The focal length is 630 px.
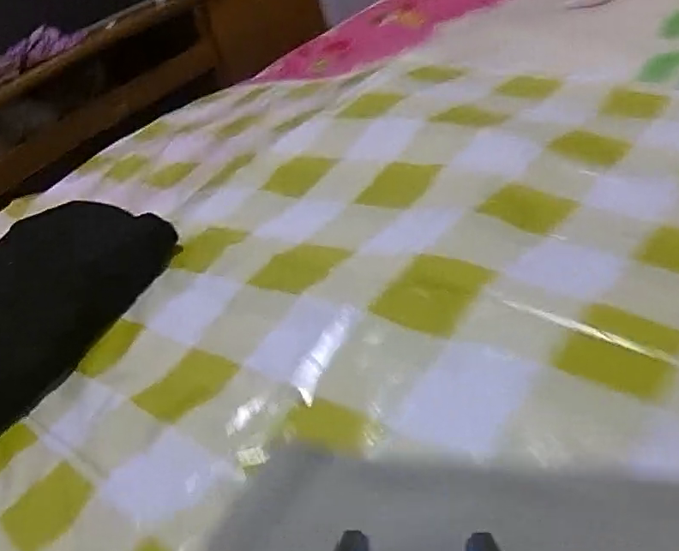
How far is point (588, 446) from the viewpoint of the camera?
23.2 cm

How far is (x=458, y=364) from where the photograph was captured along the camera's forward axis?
29.3 centimetres

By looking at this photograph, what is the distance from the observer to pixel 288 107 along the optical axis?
74.0 centimetres

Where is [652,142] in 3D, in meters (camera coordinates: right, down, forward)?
(0.240, -0.114, 0.454)

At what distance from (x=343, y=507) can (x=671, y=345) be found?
172mm

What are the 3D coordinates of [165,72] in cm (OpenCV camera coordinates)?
(-39.5, -47.0, 136.7)

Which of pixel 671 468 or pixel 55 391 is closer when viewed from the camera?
pixel 671 468

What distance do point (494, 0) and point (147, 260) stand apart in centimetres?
85.1

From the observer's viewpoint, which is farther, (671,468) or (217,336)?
(217,336)

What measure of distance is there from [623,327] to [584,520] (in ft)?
0.43

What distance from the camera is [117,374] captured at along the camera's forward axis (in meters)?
0.40

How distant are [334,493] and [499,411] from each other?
89 mm

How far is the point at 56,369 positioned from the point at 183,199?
22.6 cm

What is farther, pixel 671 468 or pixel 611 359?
pixel 611 359

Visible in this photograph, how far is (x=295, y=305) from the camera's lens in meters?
0.38

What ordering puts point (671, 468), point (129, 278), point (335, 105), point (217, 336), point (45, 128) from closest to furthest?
point (671, 468) → point (217, 336) → point (129, 278) → point (335, 105) → point (45, 128)

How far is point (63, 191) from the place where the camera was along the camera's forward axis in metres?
0.78

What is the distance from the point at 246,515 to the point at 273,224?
0.998 ft

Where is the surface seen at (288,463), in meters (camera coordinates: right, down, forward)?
(-0.019, 0.067, 0.223)

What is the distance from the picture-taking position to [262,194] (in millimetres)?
538

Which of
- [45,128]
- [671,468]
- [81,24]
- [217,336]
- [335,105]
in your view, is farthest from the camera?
[81,24]

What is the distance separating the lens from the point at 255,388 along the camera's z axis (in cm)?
33.2

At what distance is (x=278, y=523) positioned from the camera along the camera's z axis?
0.678 feet
